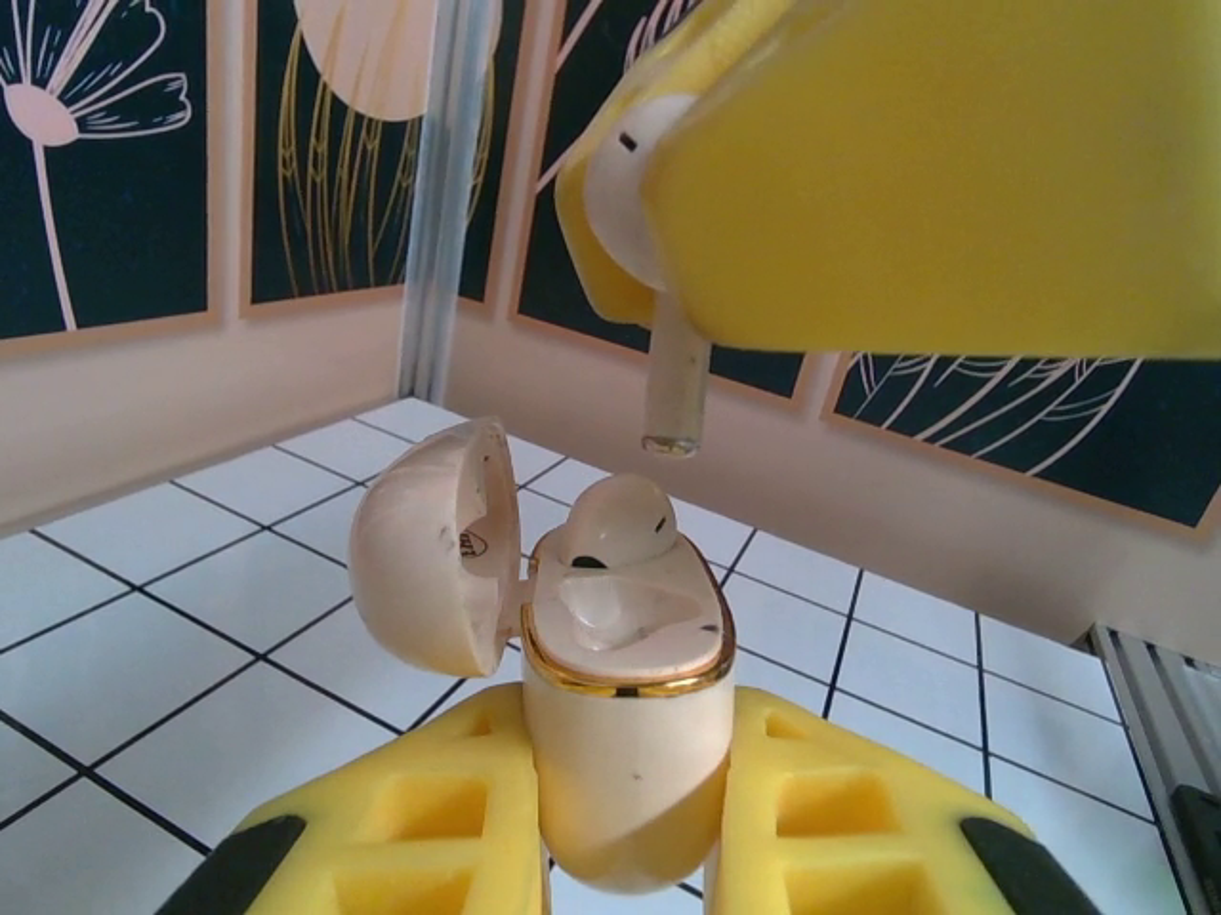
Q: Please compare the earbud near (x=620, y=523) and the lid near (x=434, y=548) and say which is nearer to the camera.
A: The lid.
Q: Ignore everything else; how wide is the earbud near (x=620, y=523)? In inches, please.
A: 0.5 in.
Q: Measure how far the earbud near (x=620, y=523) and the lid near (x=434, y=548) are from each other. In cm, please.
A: 2.7 cm.
